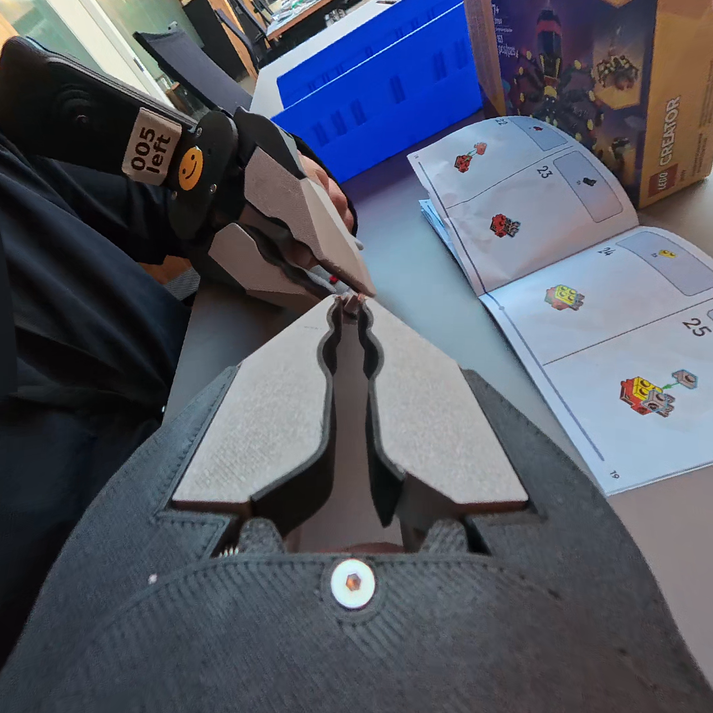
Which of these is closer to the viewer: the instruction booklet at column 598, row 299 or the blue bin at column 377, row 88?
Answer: instruction booklet
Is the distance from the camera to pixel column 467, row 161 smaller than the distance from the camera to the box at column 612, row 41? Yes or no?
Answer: No
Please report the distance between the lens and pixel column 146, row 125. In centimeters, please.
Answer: 18.5
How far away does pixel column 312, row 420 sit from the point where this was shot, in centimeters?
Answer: 8.1
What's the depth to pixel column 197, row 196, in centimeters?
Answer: 20.1
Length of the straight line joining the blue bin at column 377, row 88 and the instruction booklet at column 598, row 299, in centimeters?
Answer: 30.9
